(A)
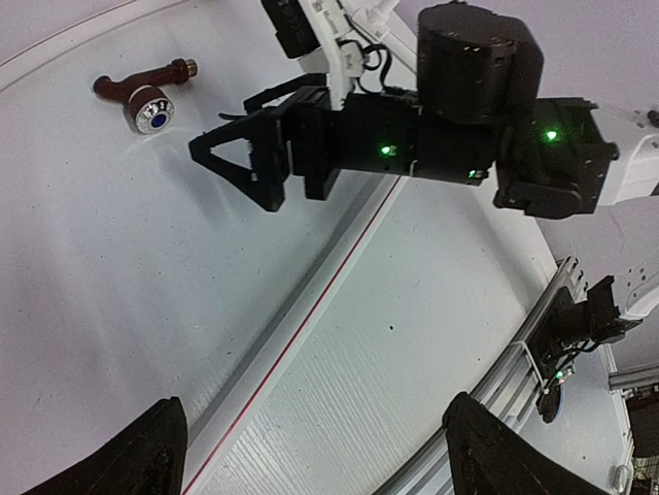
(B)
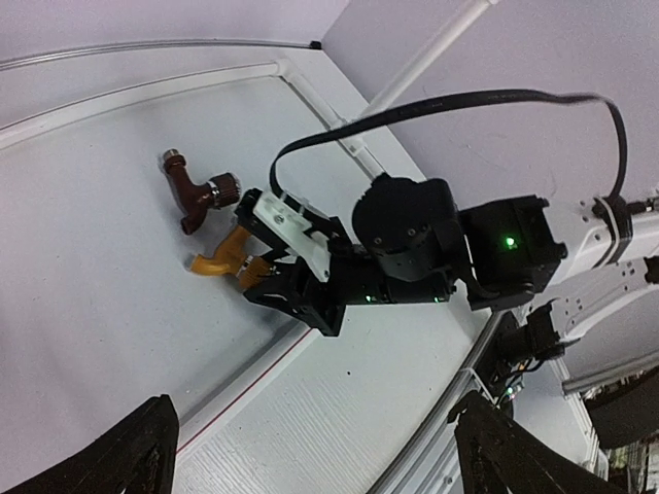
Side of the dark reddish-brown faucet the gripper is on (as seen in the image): right
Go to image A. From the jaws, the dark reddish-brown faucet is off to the left as seen in the photo.
